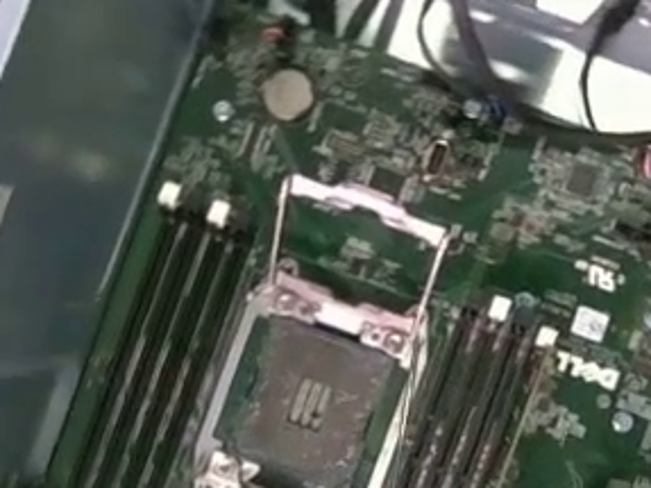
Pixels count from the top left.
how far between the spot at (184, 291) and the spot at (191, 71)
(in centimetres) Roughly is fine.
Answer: about 9 centimeters
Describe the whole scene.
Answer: A green Dell circuit board fills most of the view, with a large square processor socket near the bottom centre. Long dark slots with white end clips run along both sides of it. A round silver battery sits near the top, and dark cables cross the upper right.
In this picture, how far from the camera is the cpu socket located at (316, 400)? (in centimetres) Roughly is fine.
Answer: about 36 centimeters
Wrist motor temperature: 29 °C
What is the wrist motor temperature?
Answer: 29 °C
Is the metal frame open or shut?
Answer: The metal frame is open.
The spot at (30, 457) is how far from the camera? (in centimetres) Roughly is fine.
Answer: about 37 centimeters
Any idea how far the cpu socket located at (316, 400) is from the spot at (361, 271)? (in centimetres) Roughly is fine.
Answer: about 5 centimeters
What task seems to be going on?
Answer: Computer motherboard assembly or servicing
